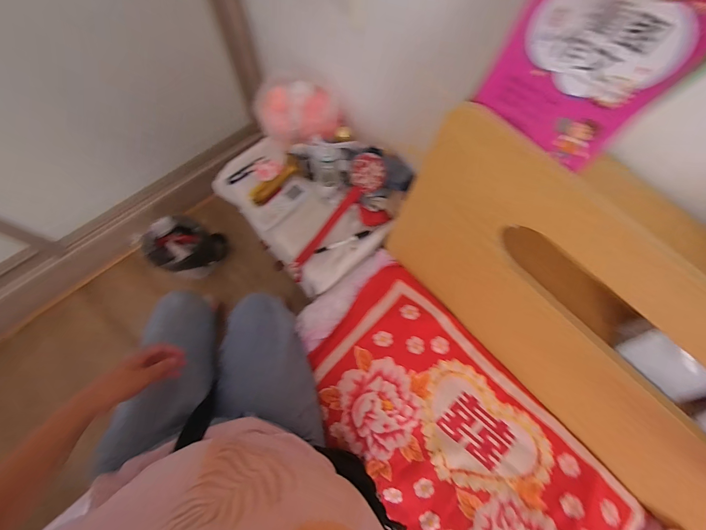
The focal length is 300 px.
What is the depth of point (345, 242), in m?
0.707
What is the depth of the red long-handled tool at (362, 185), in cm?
68.6
